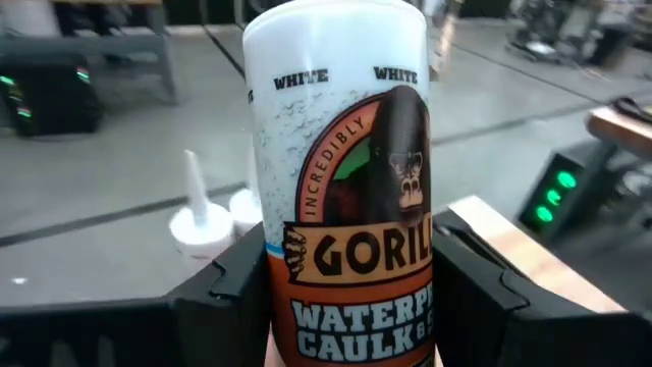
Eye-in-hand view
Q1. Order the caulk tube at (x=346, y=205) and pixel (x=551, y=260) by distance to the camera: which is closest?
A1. the caulk tube at (x=346, y=205)

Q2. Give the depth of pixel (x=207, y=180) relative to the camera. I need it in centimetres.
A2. roughly 203.5 cm

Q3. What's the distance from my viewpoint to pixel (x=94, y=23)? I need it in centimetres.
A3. roughly 237.9 cm

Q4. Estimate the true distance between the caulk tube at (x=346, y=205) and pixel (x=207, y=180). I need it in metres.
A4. roughly 2.103 m

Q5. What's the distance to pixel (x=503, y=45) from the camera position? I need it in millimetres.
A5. roughly 5215 mm

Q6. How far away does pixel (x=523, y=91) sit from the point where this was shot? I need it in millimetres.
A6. roughly 3739 mm

